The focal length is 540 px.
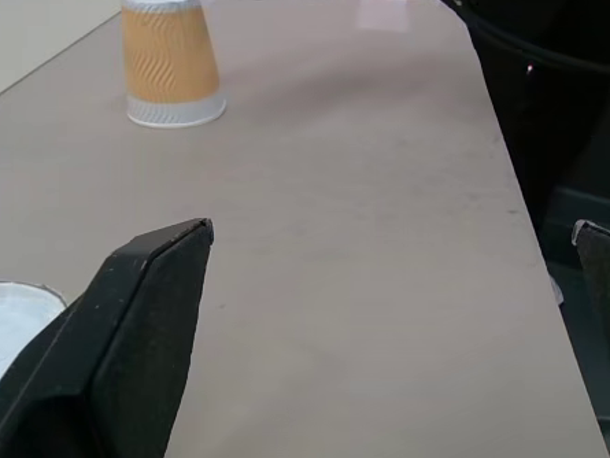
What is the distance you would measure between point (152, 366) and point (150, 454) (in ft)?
0.038

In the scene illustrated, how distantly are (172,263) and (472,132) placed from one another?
32.4 cm

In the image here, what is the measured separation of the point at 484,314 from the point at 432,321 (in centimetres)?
2.4

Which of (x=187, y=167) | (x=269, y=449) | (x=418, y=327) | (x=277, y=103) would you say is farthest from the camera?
(x=277, y=103)

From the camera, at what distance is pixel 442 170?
1.090ft

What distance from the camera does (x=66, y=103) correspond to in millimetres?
418

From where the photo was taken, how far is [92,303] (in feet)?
0.235

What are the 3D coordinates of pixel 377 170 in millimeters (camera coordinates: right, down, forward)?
(45, -36, 334)

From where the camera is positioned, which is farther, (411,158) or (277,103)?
(277,103)

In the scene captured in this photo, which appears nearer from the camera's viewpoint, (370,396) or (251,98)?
(370,396)

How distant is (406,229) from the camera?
287 millimetres

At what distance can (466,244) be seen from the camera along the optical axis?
275 mm

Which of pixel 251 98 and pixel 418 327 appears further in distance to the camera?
pixel 251 98

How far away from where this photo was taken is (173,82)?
14.49 inches

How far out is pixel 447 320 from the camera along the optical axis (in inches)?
9.31

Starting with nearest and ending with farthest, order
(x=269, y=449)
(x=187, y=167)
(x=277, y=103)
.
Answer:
(x=269, y=449) → (x=187, y=167) → (x=277, y=103)

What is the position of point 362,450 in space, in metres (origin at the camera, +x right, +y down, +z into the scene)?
(0.020, 0.077, 0.190)

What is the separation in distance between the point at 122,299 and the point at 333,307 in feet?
0.588

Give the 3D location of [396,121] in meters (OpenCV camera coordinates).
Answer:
(0.066, -0.078, 0.385)

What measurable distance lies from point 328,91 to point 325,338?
0.252 m

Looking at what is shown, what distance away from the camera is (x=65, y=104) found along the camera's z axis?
41.8cm

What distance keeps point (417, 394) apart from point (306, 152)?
0.619ft

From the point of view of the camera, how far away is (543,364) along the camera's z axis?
0.216 metres
